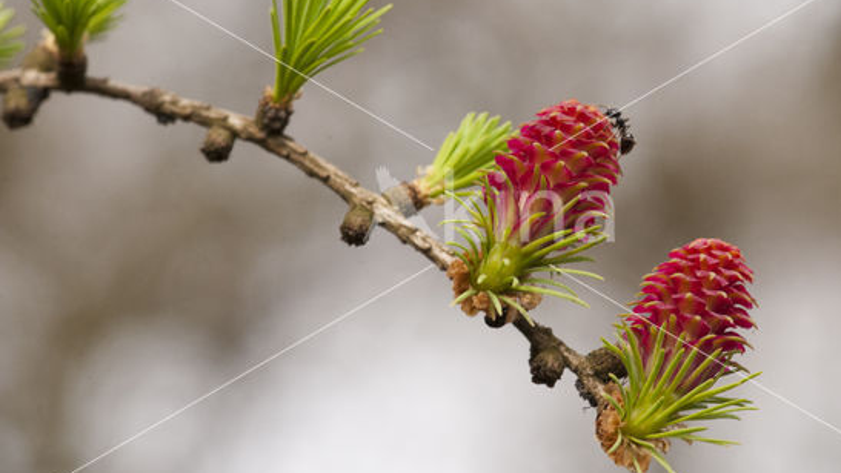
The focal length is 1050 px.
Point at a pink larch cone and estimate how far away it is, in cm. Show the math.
Position in the image: (697, 301)
Endpoints: (683, 387), (724, 243)
Size in the image = sqrt((724 - 683)**2 + (387 - 243)**2) = 150 px
True size ~ 1.4 cm
Depth = focal length * true size / size in the image = 1050 * 1.4 / 150 = 9.8 cm
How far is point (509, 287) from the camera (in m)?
0.099
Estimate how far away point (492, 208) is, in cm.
9.9
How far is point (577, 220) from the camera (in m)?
0.099
